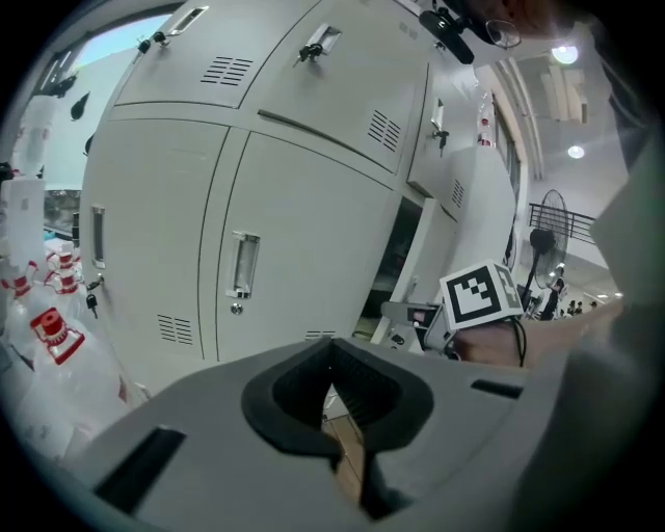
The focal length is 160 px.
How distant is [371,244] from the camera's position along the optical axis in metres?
0.30

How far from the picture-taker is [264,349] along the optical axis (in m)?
0.29

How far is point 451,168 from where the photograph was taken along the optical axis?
319 mm

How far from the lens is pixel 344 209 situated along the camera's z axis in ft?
0.85

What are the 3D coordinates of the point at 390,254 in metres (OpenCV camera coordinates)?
(0.130, -0.021, 0.331)

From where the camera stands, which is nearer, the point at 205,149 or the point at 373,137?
the point at 205,149

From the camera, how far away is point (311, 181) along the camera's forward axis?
22.4cm

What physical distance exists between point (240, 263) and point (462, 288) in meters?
0.30

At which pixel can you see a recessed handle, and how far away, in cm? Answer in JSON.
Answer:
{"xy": [242, 265], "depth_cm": 22.5}

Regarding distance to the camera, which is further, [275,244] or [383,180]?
[383,180]

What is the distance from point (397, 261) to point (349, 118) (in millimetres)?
302

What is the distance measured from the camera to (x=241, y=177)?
18.6cm

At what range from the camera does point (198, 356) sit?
0.23m

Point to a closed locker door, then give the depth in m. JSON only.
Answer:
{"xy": [300, 238], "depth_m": 0.247}

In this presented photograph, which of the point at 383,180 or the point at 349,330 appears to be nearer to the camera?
the point at 383,180

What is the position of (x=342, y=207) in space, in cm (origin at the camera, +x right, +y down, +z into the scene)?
(1.9, -9.5, 25.6)

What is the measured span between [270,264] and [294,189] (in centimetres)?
12.2

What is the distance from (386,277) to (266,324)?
0.27 metres

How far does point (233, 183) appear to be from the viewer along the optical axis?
185 millimetres
